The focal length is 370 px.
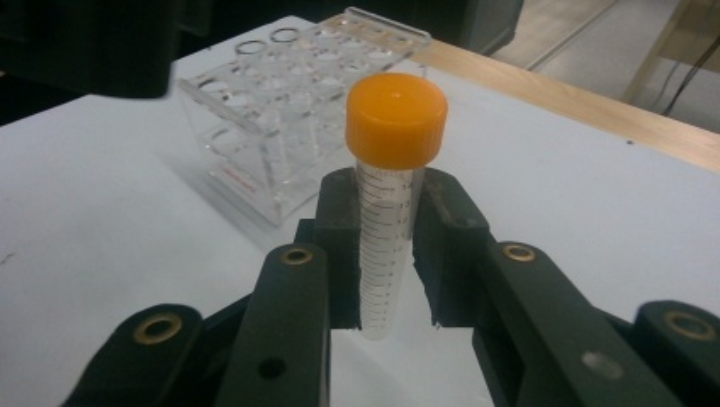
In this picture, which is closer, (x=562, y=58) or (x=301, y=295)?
(x=301, y=295)

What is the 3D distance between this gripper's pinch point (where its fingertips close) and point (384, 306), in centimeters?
2.7

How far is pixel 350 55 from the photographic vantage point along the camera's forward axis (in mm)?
249

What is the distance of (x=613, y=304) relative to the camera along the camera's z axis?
0.199 metres

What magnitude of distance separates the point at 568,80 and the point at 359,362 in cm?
192.9

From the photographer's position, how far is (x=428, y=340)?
186mm

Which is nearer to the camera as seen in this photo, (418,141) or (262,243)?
(418,141)

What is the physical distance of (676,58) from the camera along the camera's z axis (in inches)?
44.04

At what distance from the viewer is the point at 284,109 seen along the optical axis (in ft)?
0.671

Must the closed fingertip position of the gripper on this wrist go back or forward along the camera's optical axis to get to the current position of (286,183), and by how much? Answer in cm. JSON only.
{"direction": "forward", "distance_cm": 11.3}

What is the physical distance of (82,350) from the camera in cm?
18.2

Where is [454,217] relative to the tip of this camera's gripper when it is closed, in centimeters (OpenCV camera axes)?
(1.1, -0.3, -3.5)

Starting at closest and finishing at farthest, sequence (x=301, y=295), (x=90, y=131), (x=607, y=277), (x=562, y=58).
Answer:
(x=301, y=295)
(x=607, y=277)
(x=90, y=131)
(x=562, y=58)

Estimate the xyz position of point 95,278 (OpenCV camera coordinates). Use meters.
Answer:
(-0.150, 0.043, 0.209)

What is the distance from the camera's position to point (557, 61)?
1.843m

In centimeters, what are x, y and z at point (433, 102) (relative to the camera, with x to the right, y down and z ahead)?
(1.3, -1.8, 6.7)

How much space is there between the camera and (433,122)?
0.065 metres

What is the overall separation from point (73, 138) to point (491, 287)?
0.350 metres

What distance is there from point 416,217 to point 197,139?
0.662 feet

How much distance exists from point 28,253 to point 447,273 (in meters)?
0.261

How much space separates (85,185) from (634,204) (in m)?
0.382

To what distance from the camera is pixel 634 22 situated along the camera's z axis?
2199 millimetres

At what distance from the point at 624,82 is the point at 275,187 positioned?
204.8cm

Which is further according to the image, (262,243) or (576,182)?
(576,182)

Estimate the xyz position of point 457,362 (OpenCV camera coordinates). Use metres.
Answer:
(0.048, 0.077, 0.179)

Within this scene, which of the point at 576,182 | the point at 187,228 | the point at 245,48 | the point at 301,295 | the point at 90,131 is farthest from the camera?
the point at 245,48

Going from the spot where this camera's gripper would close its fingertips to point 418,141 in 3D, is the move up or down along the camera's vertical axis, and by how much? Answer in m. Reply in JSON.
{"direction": "up", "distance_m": 0.018}
